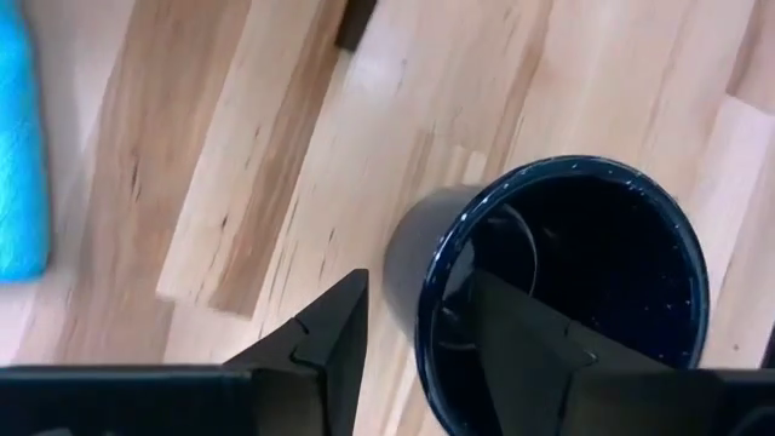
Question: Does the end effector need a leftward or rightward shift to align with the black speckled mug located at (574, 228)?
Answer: My answer: right.

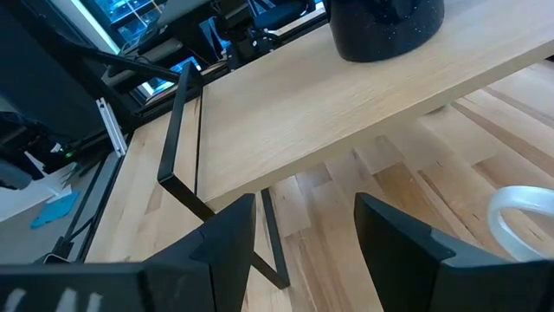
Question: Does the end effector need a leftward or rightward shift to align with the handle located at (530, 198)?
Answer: My answer: right.

